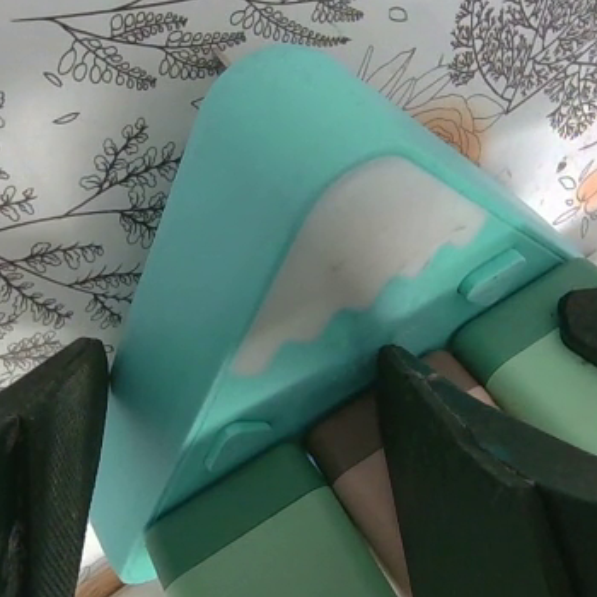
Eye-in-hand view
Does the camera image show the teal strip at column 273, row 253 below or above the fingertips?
above
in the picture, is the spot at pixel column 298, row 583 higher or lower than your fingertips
lower
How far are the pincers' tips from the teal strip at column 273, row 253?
2.1 inches
